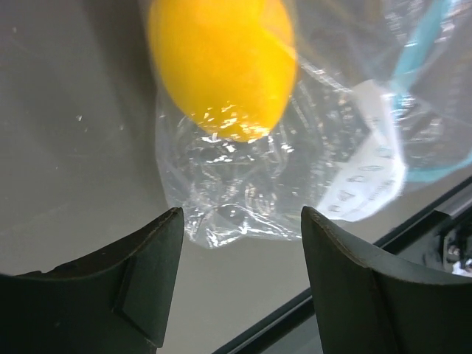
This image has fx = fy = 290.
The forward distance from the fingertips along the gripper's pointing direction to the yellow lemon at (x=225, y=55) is 3 cm.
